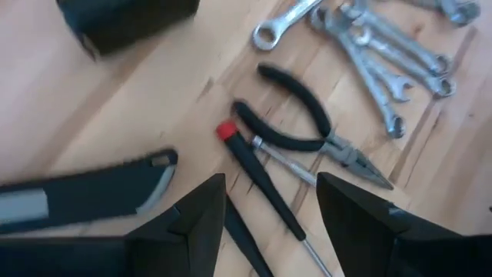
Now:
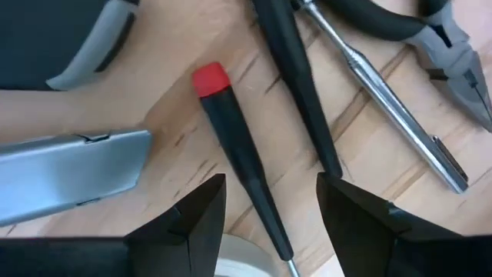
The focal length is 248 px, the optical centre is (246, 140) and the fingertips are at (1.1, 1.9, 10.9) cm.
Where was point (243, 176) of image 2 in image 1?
[242, 246]
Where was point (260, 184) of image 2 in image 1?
[254, 250]
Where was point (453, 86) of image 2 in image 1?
[353, 169]
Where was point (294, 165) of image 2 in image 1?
[274, 236]
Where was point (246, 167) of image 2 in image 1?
[243, 239]
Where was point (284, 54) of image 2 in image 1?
[252, 169]
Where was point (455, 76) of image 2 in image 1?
[351, 163]
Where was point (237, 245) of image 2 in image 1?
out of view
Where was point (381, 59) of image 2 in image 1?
[308, 163]
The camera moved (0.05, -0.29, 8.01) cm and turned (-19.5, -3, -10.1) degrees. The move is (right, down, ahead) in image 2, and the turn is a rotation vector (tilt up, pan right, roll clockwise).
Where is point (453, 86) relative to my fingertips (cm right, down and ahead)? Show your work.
In image 1: (353, 169)
Lens distortion: small
Corrected for the turn = (353, 169) rotated by (19.5, 3, 10.1) degrees = (370, 104)
Parallax in x = 370 - 453 = -83 px
Pixels from centre = 370 - 246 = 124 px
Depth = (focal length * move right - pixels from centre * move ahead) / parallax = (248 * 0.05 - 124 * 8.01) / (-83) = (12.4 - 993.24) / (-83) = -980.84 / (-83) = 11.8 cm
Right of the camera = (x - centre x) * depth / focal length = (453 - 246) * 11.8 / 248 = 9.8 cm
Down from the camera = (y - centre y) * depth / focal length = (86 - 140) * 11.8 / 248 = -2.6 cm
From the fingertips = (right, down, depth) - fingertips = (9.8, -2.6, 11.8) - (1.1, 1.9, 10.9) = (8.7, -4.5, 0.9) cm
Would the fingertips close on that exact spot? no
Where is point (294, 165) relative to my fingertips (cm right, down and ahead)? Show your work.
In image 1: (274, 236)
Lens distortion: small
Corrected for the turn = (274, 236) rotated by (19.5, 3, 10.1) degrees = (276, 152)
Parallax in x = 276 - 294 = -18 px
Pixels from centre = 276 - 246 = 30 px
Depth = (focal length * move right - pixels from centre * move ahead) / parallax = (248 * 0.05 - 30 * 8.01) / (-18) = (12.4 - 240.3) / (-18) = -227.9 / (-18) = 12.7 cm
Right of the camera = (x - centre x) * depth / focal length = (294 - 246) * 12.7 / 248 = 2.5 cm
Down from the camera = (y - centre y) * depth / focal length = (165 - 140) * 12.7 / 248 = 1.3 cm
From the fingertips = (right, down, depth) - fingertips = (2.5, 1.3, 12.7) - (1.1, 1.9, 10.9) = (1.4, -0.6, 1.8) cm
Would the fingertips close on that exact spot? no
